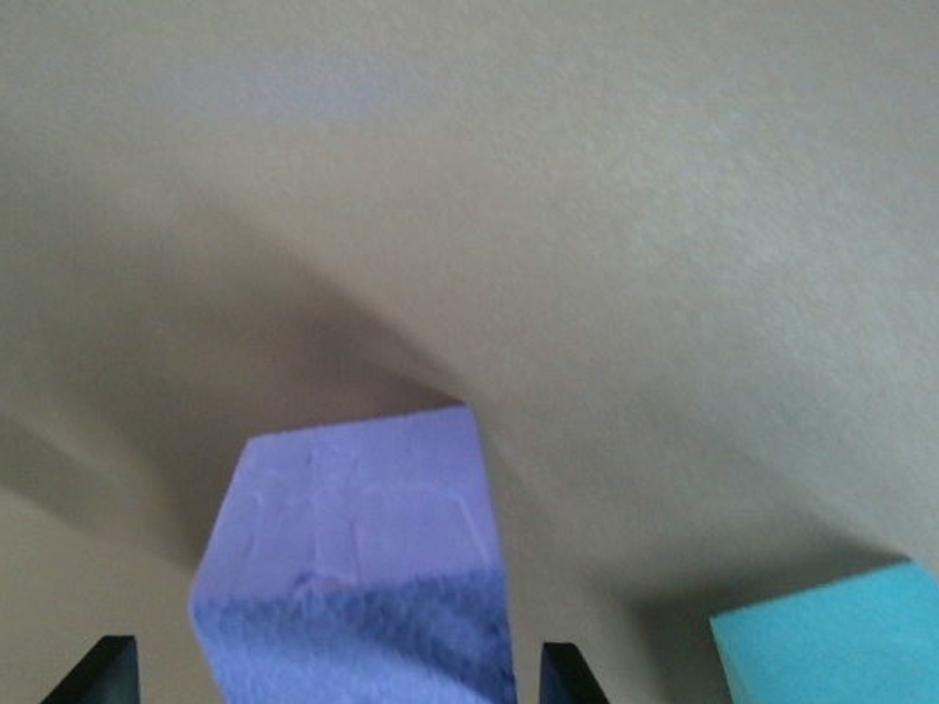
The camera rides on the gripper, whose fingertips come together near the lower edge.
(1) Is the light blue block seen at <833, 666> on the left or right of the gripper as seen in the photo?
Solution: right
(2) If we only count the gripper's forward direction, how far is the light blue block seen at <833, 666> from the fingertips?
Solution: about 0.015 metres
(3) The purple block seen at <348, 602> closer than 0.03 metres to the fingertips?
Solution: no
